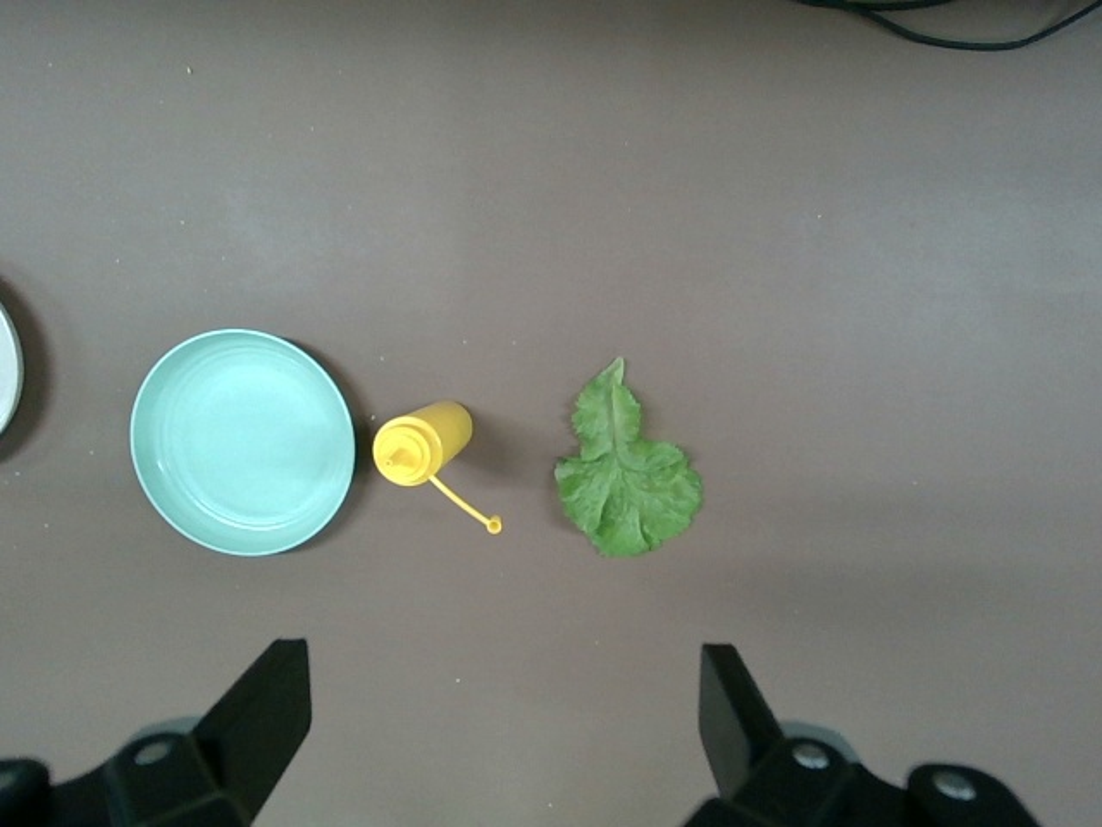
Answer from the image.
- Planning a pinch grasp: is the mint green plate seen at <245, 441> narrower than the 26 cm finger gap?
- yes
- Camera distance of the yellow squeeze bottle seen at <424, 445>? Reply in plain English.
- Approximately 43.8 cm.
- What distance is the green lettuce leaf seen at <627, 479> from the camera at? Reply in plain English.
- The green lettuce leaf seen at <627, 479> sits about 57.6 cm away.
